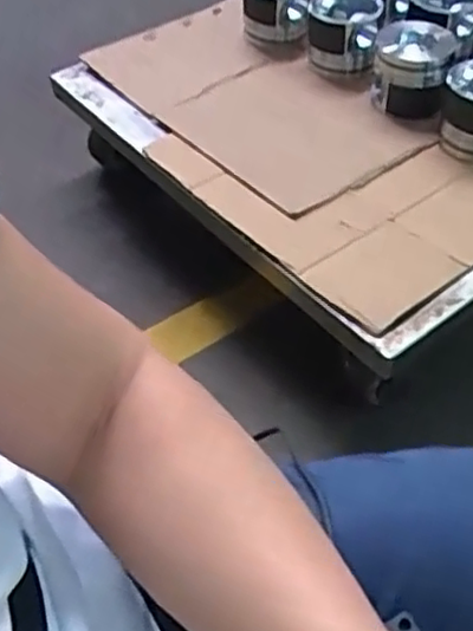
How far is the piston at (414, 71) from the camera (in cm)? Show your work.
Edges: (413, 19), (413, 121)
True size ≈ 14.4 cm
Apparent size = 121 - 19 = 102 px
Focal length ≈ 760 px
Distance from the camera = focal length * true size / apparent size = 760 * 14.4 / 102 = 107.3 cm
